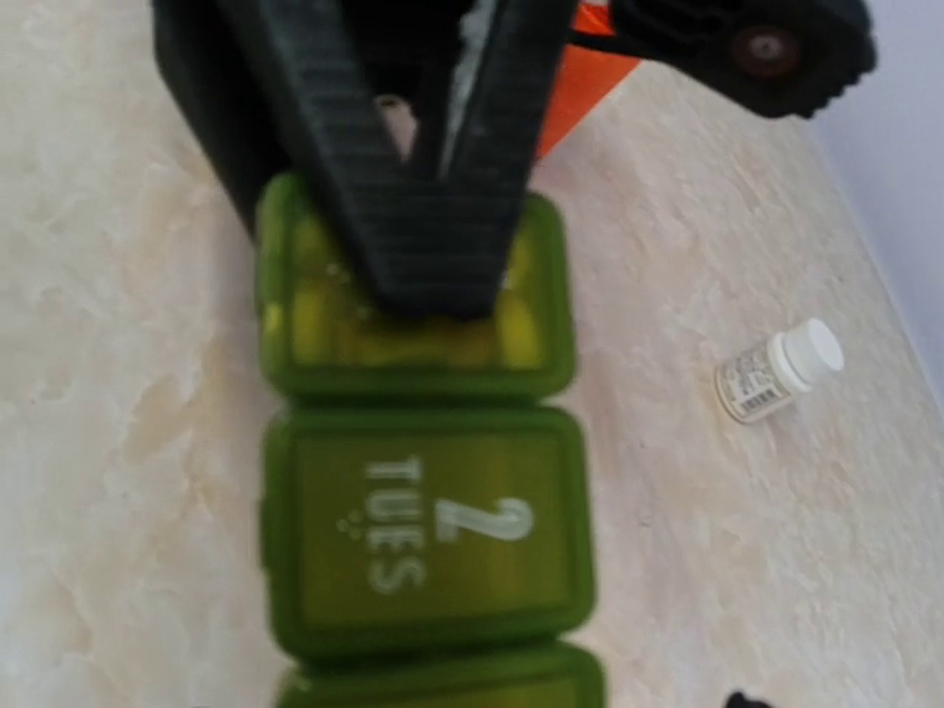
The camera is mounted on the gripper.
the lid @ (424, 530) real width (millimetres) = 27
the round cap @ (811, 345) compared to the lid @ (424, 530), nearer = lid
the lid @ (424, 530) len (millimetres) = 38
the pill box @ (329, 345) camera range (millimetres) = 84
